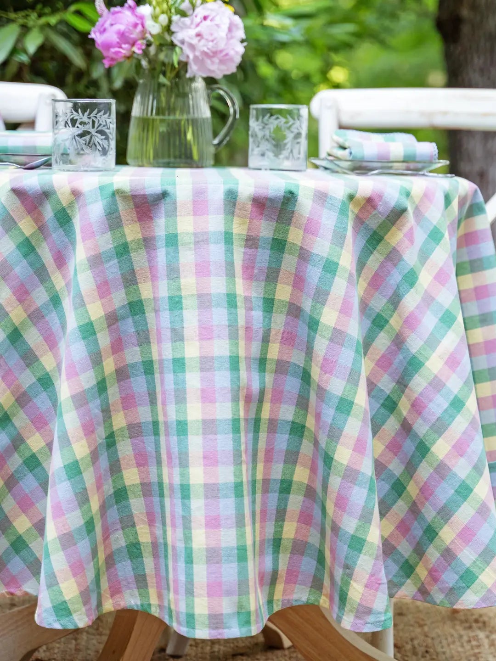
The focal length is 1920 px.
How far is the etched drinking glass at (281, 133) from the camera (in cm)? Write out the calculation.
Opposite edges: (278, 104), (278, 170)
Actual size ≈ 9.1 cm
Size in the image = 170 − 104 = 66 px
Depth = focal length × actual size ÷ size in the image = 1920 × 9.1 ÷ 66 = 264.7 cm
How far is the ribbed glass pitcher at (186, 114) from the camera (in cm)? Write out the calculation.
Opposite edges: (130, 118), (237, 118)
Actual size ≈ 14.8 cm
Size in the image = 237 − 130 = 107 px
Depth = focal length × actual size ÷ size in the image = 1920 × 14.8 ÷ 107 = 265.6 cm
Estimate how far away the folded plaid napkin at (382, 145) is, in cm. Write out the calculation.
Opposite edges: (331, 144), (437, 149)
Actual size ≈ 14.2 cm
Size in the image = √((437 − 331)² + (149 − 144)²) = 106 px
Depth = focal length × actual size ÷ size in the image = 1920 × 14.2 ÷ 106 = 257.2 cm
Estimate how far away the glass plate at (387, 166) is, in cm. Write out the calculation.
Opposite edges: (308, 162), (448, 164)
Actual size ≈ 18.8 cm
Size in the image = √((448 − 308)² + (164 − 162)²) = 140 px
Depth = focal length × actual size ÷ size in the image = 1920 × 18.8 ÷ 140 = 257.8 cm
